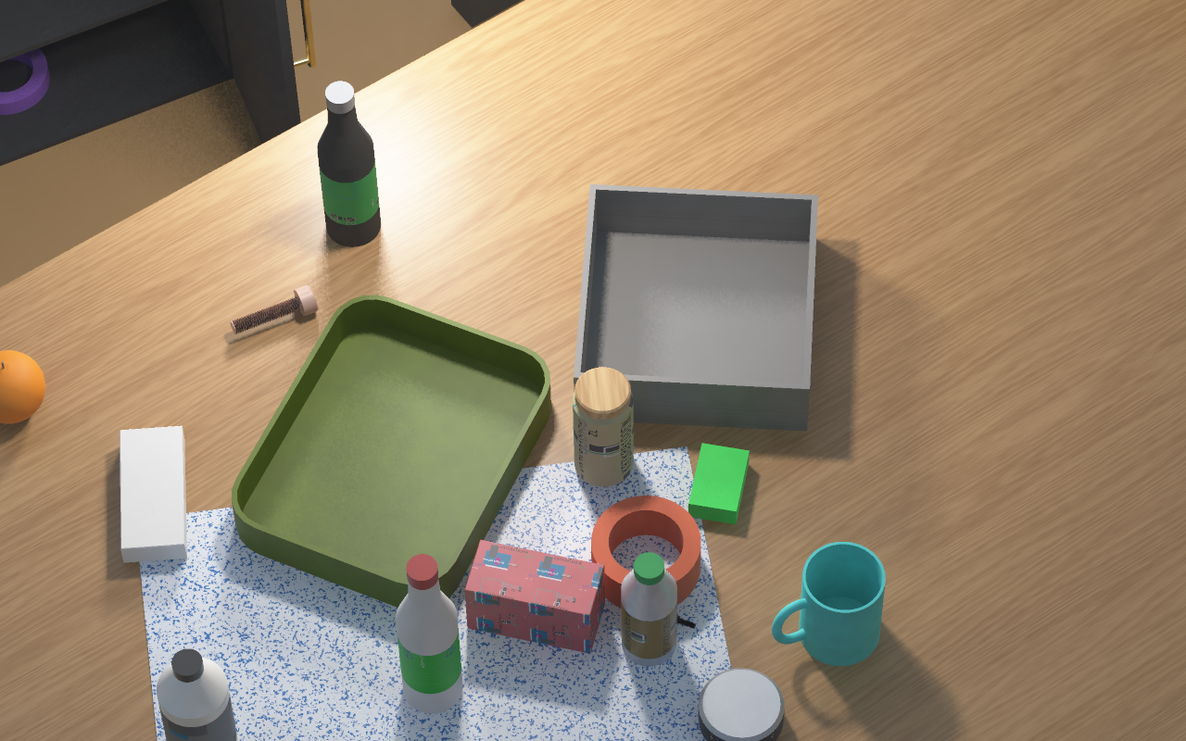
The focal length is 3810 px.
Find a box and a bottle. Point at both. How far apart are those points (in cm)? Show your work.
Box: at (535, 596), depth ~ 378.6 cm
Bottle: at (347, 171), depth ~ 401.6 cm
Gap in the image plane ~ 47.9 cm
Depth gap = 401.6 - 378.6 = 23.0 cm
Total distance = sqrt(gap in the image plane**2 + depth gap**2) = sqrt(47.9**2 + 23.0**2) = 53.1 cm
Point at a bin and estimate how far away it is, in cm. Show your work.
Position in the image: (701, 303)
Edge pixels: (580, 301), (812, 313)
Size in pixels = sqrt((812 - 580)**2 + (313 - 301)**2) = 232 px
Physical size ~ 25.3 cm
Distance from the camera = focal length * physical size / size in pixels = 3810 * 25.3 / 232 = 415.5 cm
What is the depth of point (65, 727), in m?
3.80
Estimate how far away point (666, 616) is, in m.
3.76
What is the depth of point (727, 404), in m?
3.95
